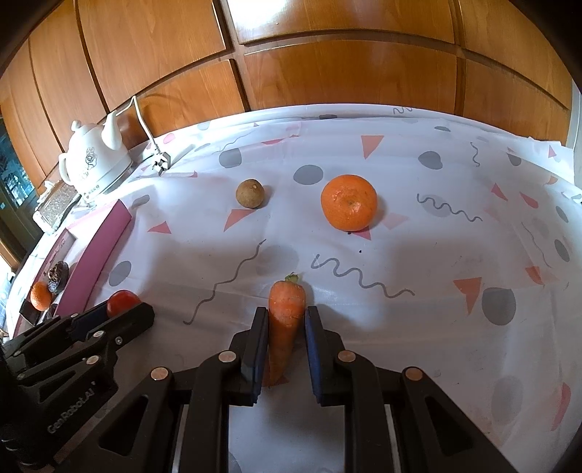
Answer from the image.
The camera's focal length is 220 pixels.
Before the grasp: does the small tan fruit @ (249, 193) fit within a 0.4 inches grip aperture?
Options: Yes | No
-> No
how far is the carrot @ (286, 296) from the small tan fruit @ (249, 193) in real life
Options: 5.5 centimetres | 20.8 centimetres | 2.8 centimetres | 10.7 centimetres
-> 10.7 centimetres
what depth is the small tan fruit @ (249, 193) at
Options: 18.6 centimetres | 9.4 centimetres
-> 18.6 centimetres
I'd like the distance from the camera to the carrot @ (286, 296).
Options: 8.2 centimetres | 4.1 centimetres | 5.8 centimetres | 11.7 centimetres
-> 11.7 centimetres
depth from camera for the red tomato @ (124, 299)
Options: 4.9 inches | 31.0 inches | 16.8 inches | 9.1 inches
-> 4.9 inches
